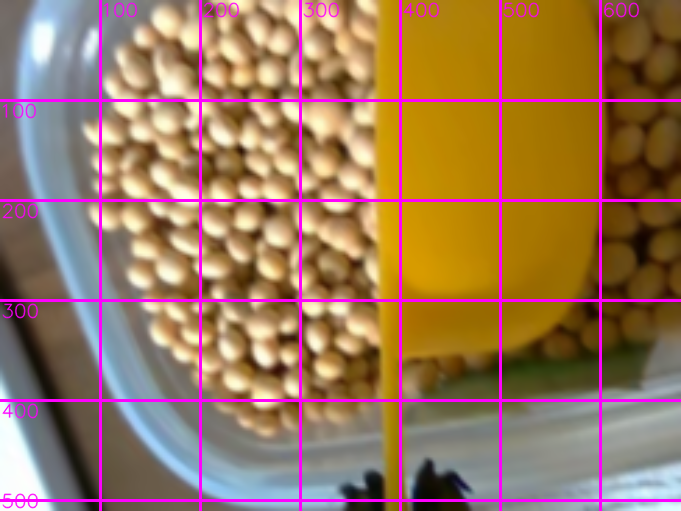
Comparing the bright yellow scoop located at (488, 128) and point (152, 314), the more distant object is point (152, 314).
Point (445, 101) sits 9 cm from the camera.
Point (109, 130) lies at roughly 15 cm from the camera.
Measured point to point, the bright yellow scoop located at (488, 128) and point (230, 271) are 8 cm apart.
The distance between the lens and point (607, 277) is 11 cm.
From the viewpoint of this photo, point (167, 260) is 15 cm away.
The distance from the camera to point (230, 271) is 15 cm.
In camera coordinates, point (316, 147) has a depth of 14 cm.
